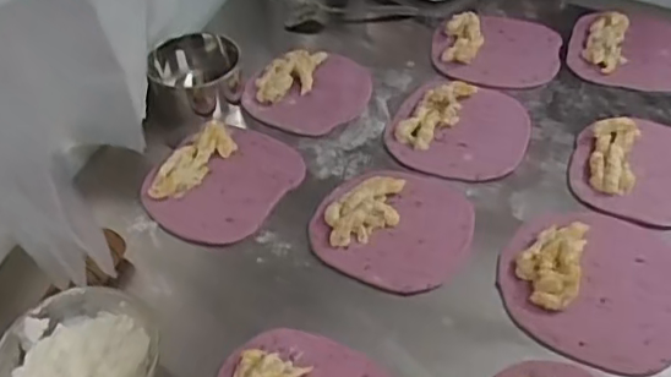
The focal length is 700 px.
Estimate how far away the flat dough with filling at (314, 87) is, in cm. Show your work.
Endpoints: (243, 93), (372, 92)
Physical size: about 13.7 cm
Apparent size = sqrt((372 - 243)^2 + (93 - 92)^2) = 129 px
Depth = focal length * physical size / apparent size = 700 * 13.7 / 129 = 74.3 cm
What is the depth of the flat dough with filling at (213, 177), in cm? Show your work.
Endpoints: (265, 134), (172, 234)
Physical size: about 12.7 cm
Apparent size = sqrt((265 - 172)^2 + (234 - 134)^2) = 137 px
Depth = focal length * physical size / apparent size = 700 * 12.7 / 137 = 64.9 cm
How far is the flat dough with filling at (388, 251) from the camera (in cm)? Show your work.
Endpoints: (307, 230), (474, 230)
Physical size: about 14.5 cm
Apparent size = 474 - 307 = 167 px
Depth = focal length * physical size / apparent size = 700 * 14.5 / 167 = 60.8 cm
